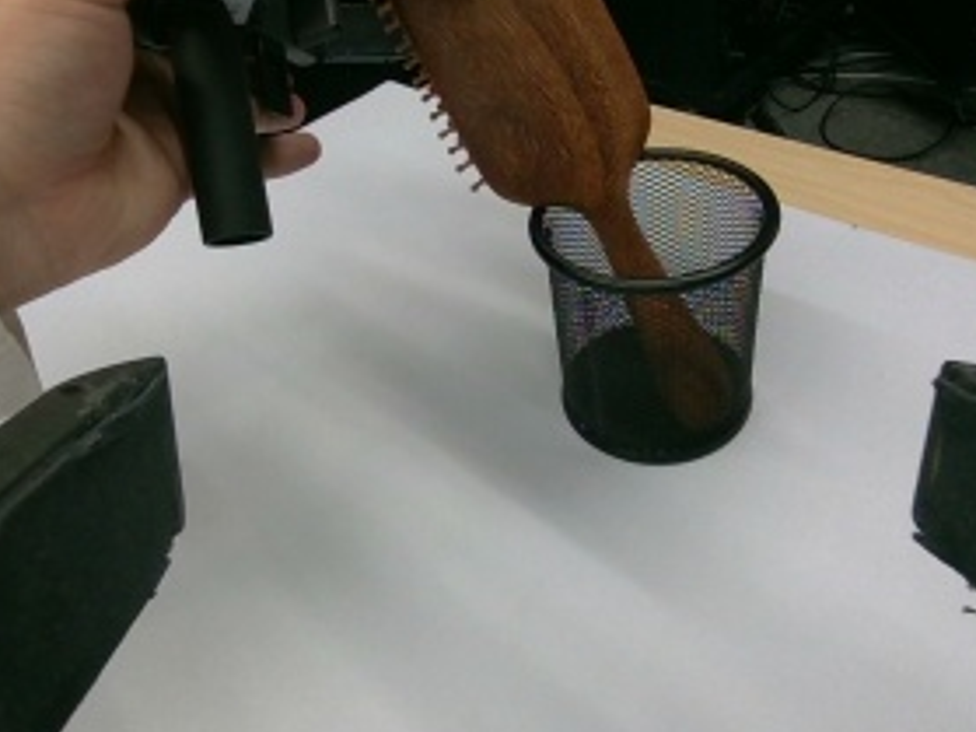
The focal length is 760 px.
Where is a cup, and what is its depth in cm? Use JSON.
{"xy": [704, 204], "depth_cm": 30.4}
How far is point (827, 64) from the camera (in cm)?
183.3
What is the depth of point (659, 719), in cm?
24.3
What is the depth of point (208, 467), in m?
0.35
